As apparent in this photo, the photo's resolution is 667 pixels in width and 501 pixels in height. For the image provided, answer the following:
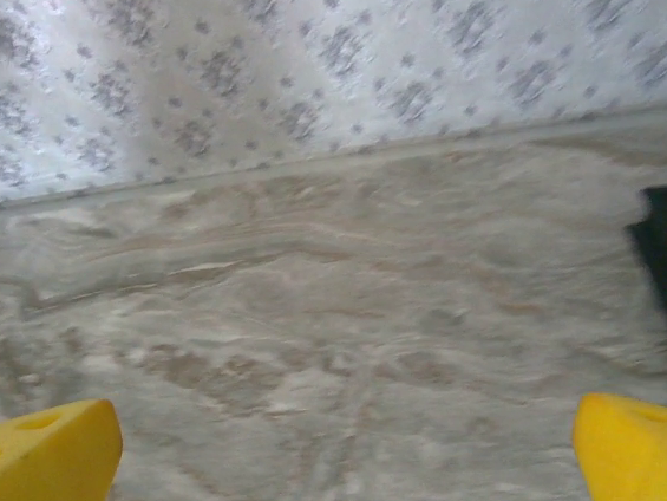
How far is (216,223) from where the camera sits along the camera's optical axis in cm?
45.4

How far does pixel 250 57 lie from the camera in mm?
419

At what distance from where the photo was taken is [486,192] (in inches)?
16.04

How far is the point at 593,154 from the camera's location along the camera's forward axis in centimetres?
41.0

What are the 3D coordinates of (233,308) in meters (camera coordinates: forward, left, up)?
(0.385, 0.083, -0.048)

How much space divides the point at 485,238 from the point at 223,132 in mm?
283

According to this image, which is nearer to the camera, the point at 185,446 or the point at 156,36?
the point at 185,446

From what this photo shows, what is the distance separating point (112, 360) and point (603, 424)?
1.233 feet

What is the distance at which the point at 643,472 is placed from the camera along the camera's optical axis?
0.241ft

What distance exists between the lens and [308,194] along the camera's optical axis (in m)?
0.453

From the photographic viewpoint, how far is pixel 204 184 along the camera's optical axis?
49.6 cm

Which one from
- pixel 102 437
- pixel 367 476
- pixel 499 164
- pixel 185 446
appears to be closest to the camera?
pixel 102 437

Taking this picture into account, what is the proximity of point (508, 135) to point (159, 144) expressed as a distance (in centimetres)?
36.1

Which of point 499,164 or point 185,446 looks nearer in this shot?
point 185,446

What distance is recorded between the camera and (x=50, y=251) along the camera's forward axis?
48.0 cm

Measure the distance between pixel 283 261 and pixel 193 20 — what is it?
8.77 inches

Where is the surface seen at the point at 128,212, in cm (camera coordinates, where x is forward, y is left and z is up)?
(49.5, 21.9, 4.1)

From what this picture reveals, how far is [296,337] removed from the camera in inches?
13.97

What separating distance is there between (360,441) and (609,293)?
204 millimetres

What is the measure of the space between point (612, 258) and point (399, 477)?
22.4 cm

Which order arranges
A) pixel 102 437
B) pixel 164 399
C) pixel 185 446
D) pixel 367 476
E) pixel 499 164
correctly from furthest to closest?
pixel 499 164 → pixel 164 399 → pixel 185 446 → pixel 367 476 → pixel 102 437

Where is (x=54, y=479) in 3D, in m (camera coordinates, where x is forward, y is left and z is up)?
(0.077, 0.046, -0.038)

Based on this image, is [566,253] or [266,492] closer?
[266,492]
